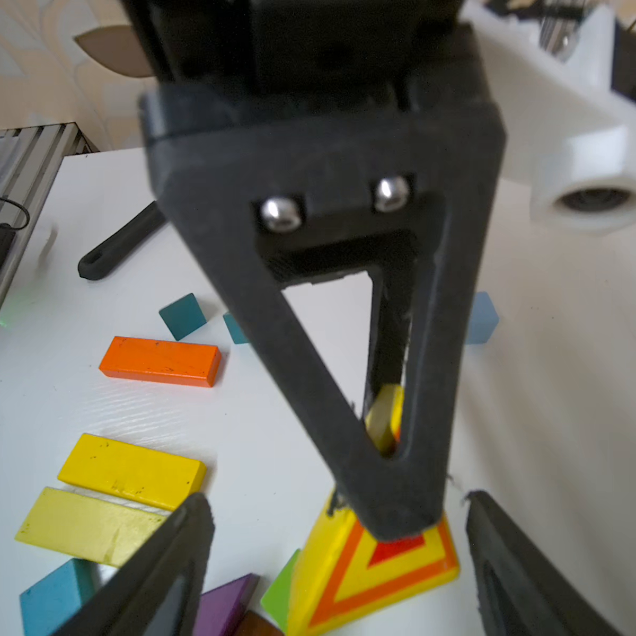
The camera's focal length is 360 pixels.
Aiming the tool tip at the teal block at 54,599 without moving forward requires 156 millimeters to the left and 137 millimeters down.
Laterally, the yellow bar at 118,469 lies away from the gripper tips by 146 millimeters to the left.
From where the picture was taken, the teal block at 54,599 is about 201 millimeters away.
The forward offset of the yellow bar at 118,469 from the gripper's fingertips along the tool axis is 111 millimeters.
